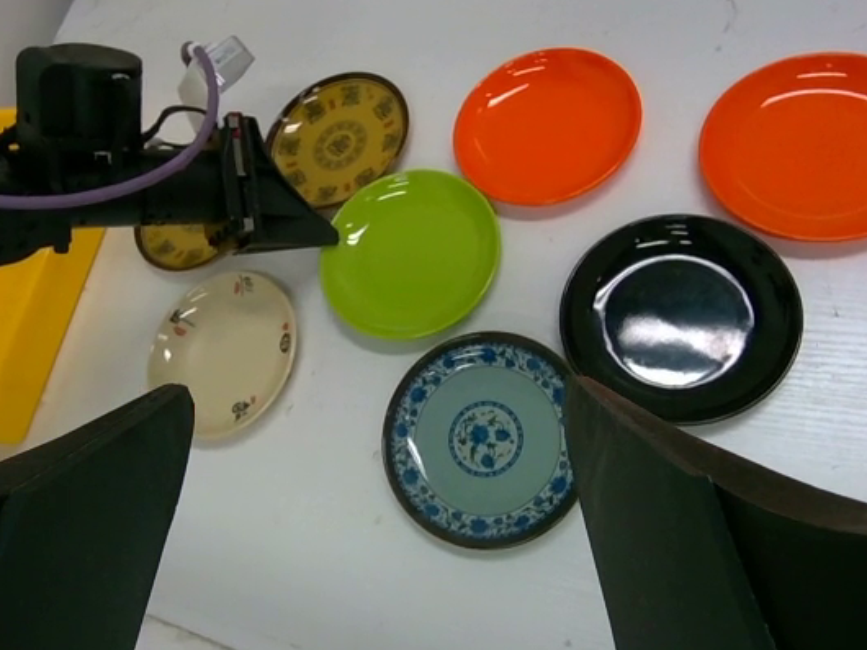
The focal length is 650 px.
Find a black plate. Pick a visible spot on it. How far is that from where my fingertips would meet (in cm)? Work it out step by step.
Where the fingertips would meet: at (376, 394), depth ≈ 14.9 cm
Black plate: at (681, 316), depth ≈ 44.0 cm
Forward = object depth - fingertip depth = 44.0 - 14.9 = 29.1 cm
Right of the fingertips ≈ 19.8 cm
Down from the fingertips ≈ -1.5 cm
Distance = √(forward² + right² + down²) = √(29.1² + 19.8² + (-1.5)²) = 35.2 cm
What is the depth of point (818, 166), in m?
0.442
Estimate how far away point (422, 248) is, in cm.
53.4
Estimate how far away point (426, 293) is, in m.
0.518
